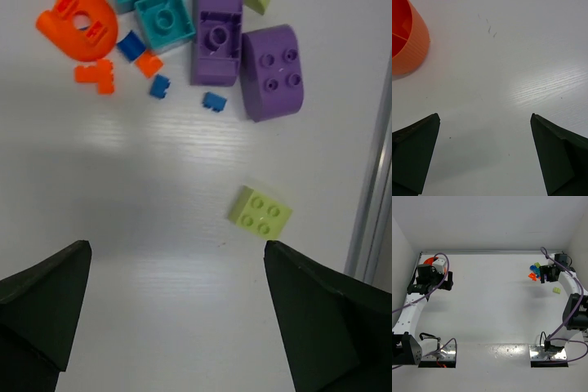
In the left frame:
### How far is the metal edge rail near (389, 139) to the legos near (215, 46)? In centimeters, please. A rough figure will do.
18

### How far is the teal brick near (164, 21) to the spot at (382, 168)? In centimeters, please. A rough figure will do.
22

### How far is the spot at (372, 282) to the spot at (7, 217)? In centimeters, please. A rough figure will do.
34

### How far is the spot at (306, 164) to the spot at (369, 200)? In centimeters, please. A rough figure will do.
7

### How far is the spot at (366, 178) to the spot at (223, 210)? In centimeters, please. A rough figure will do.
13

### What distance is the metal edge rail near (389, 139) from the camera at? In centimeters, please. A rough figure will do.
29

